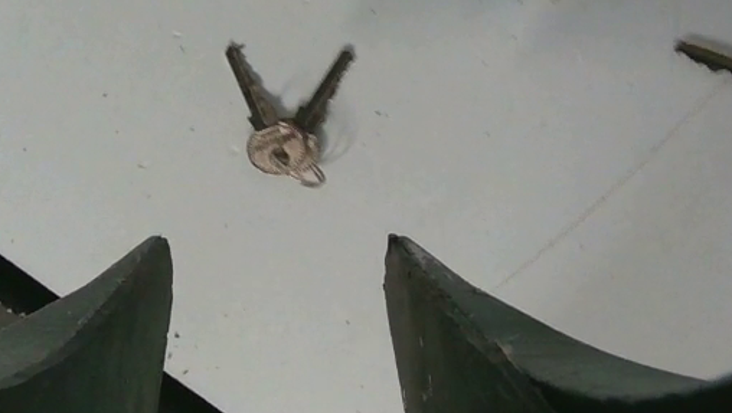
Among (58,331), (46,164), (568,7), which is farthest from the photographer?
(46,164)

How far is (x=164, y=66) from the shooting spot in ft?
0.637

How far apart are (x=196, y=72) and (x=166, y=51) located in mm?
12

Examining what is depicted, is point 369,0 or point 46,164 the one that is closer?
point 369,0

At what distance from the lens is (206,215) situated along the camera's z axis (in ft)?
0.705

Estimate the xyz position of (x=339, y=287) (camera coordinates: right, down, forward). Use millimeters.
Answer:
(-10, 29, 224)

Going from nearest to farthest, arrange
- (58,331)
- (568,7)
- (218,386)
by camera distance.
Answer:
(58,331) → (568,7) → (218,386)

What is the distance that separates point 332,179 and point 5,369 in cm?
14.8

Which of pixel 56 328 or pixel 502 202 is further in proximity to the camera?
pixel 502 202

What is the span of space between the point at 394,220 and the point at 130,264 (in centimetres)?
11.4

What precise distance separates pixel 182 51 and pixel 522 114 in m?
0.109

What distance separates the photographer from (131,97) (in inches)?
7.81

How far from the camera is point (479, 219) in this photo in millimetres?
212

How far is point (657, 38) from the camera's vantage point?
0.188m

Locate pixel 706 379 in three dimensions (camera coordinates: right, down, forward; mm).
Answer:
(119, 61, 241)

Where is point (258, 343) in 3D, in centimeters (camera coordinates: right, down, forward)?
(-4.1, 5.2, 23.5)

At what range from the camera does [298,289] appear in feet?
0.740

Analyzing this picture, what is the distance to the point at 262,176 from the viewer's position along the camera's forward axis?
20.8 cm

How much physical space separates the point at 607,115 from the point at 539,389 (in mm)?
150

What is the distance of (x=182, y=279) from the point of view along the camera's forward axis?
22.6cm

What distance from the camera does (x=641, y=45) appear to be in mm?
189

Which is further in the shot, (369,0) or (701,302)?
(701,302)

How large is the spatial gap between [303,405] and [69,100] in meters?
0.145
